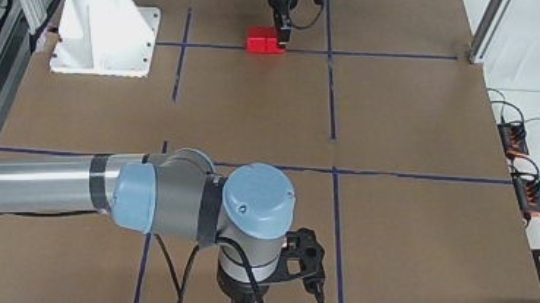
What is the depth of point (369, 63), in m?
1.445
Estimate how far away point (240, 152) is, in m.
1.268
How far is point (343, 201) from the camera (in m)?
1.191
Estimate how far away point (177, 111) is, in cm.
134.3
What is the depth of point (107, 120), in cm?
132.5
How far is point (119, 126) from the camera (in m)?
1.312
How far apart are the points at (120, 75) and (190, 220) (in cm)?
92.5
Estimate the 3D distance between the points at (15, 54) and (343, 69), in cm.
184.6
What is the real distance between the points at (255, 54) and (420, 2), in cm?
54.4
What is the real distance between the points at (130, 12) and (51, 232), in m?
0.601
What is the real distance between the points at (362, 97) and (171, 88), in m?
0.486
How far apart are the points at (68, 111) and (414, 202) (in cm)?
85.4
